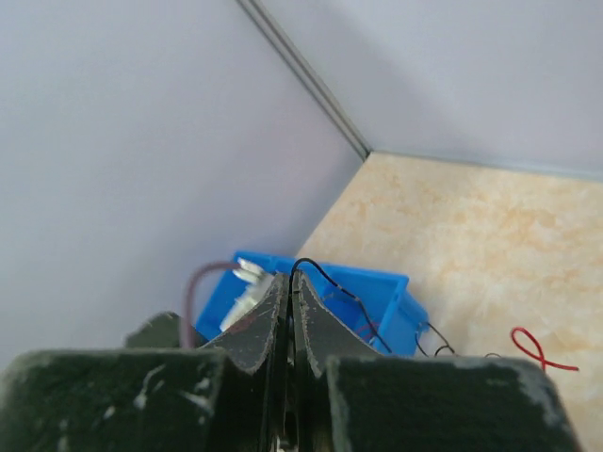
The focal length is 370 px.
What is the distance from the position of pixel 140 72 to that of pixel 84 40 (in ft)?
0.31

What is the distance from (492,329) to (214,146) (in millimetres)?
614

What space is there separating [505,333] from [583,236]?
0.586 ft

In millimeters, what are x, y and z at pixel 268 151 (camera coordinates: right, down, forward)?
(-75, -180, 853)

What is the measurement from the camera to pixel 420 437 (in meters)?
0.03

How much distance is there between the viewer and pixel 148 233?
0.76 m

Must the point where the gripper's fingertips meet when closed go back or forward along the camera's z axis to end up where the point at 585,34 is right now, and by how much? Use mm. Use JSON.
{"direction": "forward", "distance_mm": 260}

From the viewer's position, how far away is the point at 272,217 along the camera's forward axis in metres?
0.90

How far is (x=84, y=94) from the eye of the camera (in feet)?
2.09

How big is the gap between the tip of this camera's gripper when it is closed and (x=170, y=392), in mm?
118

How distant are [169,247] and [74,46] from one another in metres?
0.40

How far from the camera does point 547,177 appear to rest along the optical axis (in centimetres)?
60.5

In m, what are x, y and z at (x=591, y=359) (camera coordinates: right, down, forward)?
(0.347, 0.156, 0.437)

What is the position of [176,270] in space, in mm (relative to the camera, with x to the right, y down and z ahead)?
(-274, 91, 810)

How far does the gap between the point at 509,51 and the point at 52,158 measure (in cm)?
73.4

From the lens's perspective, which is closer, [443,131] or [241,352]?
[241,352]

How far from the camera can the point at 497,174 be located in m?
0.67

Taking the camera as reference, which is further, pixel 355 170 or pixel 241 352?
pixel 355 170

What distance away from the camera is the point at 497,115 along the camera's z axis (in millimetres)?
592

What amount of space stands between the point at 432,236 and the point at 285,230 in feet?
1.25

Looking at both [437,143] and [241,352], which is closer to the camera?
[241,352]

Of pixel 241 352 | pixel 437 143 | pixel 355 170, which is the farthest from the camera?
pixel 355 170

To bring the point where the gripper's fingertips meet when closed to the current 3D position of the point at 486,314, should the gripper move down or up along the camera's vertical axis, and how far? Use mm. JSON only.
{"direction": "down", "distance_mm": 106}

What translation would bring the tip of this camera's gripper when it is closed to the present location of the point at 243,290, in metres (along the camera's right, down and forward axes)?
(-0.132, 0.124, 0.720)

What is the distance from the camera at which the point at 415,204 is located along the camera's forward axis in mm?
756

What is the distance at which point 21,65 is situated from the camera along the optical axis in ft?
1.91

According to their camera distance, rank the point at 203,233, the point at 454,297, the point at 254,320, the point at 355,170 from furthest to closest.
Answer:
the point at 355,170
the point at 203,233
the point at 454,297
the point at 254,320
